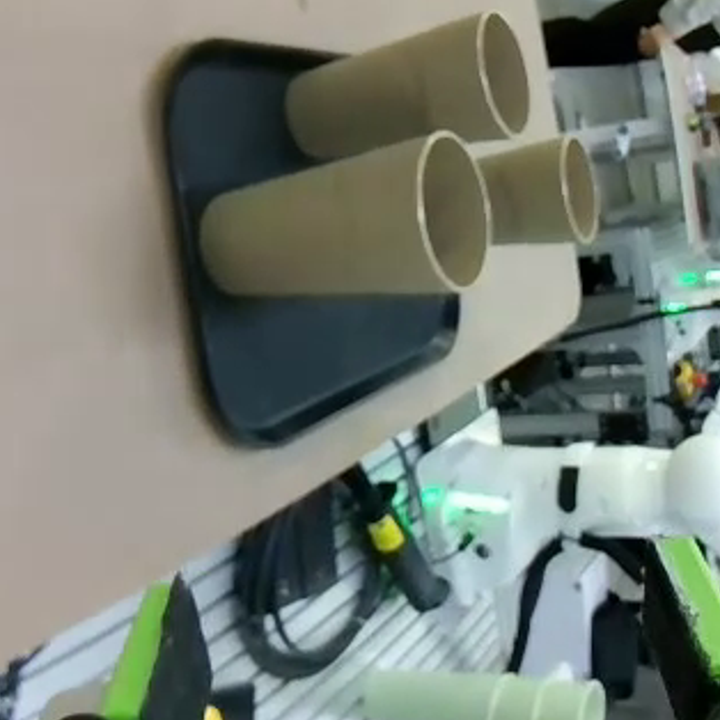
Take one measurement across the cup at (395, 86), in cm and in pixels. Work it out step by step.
Physical span ≈ 16.9 cm
Endpoints: (287, 98), (526, 72)
Span in pixels = √((526 − 287)² + (98 − 72)²) = 240 px
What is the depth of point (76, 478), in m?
0.403
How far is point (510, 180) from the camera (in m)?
0.626
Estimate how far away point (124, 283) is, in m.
0.448
